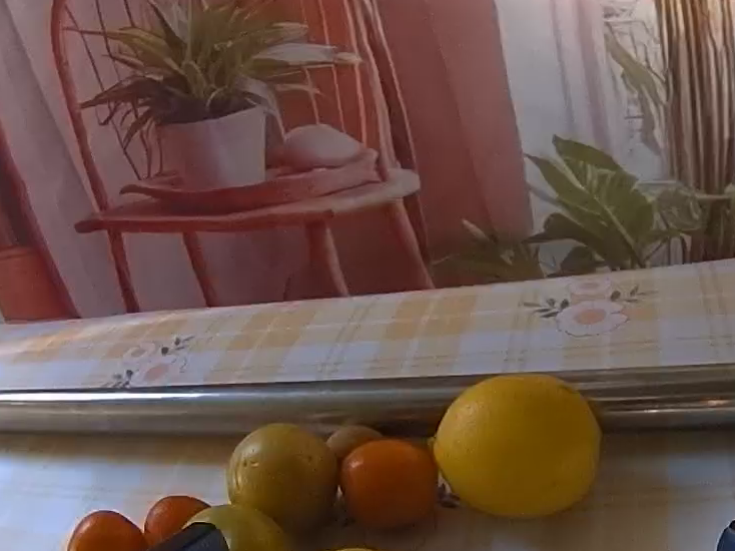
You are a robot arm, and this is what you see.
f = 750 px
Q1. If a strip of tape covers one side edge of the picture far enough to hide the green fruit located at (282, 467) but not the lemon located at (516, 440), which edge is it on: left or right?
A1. Left.

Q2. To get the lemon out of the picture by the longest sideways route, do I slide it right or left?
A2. Left.

